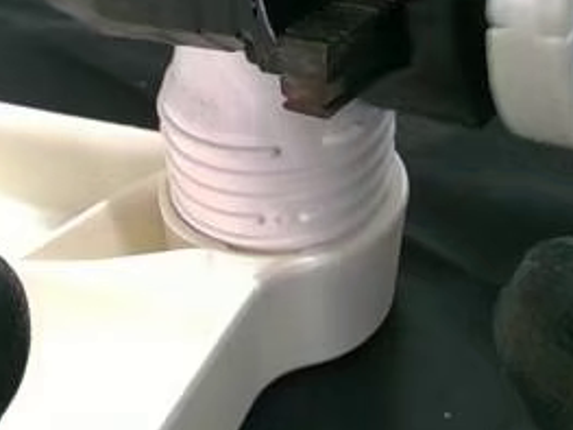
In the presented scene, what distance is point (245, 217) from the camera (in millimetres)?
190

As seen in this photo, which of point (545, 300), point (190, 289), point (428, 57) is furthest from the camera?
point (190, 289)

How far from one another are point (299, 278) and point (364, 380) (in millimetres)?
33

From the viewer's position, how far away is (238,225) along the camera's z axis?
19.1 cm

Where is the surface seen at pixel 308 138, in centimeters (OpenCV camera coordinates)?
(0.4, -1.5, 18.0)

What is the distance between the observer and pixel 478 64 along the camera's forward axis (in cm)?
12.7

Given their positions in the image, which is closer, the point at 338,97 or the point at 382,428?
the point at 338,97

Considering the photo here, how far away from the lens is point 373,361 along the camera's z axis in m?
0.21

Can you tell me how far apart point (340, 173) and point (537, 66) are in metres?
0.07

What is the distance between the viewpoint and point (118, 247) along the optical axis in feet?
0.71

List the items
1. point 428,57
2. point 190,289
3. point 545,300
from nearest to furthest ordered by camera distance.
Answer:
point 545,300
point 428,57
point 190,289

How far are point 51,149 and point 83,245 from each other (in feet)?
0.12

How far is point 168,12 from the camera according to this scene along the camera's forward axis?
0.421 feet

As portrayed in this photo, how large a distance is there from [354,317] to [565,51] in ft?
0.34

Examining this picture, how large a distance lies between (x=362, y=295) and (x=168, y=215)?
48mm

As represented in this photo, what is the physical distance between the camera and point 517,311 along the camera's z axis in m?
0.10

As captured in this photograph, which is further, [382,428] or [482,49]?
[382,428]

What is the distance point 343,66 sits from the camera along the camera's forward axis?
121mm

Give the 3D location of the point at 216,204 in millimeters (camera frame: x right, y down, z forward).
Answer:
(-15, -2, 191)

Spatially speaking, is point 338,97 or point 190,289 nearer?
point 338,97

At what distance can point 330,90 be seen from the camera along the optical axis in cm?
12.2

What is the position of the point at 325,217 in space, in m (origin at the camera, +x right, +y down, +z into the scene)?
(0.008, 0.000, 0.191)

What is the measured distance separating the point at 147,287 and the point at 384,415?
6.1cm
